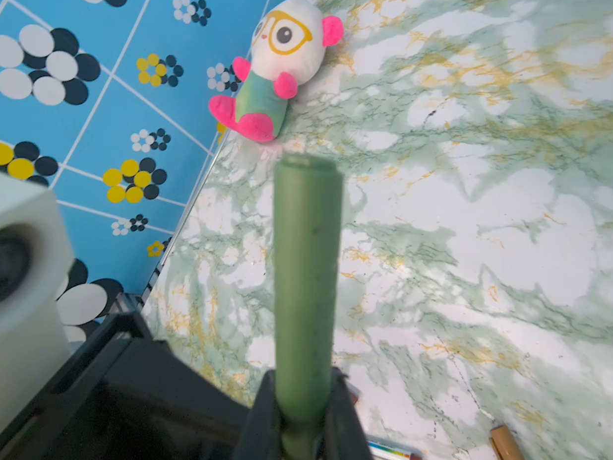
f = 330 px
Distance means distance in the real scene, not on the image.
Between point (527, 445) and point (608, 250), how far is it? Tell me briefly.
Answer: From point (608, 250) to point (527, 445) it is 14.3 centimetres.
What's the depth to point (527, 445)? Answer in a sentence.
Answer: In this image, the depth of point (527, 445) is roughly 25.4 centimetres.
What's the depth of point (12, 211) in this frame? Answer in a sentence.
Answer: The estimated depth of point (12, 211) from the camera is 7.4 centimetres.
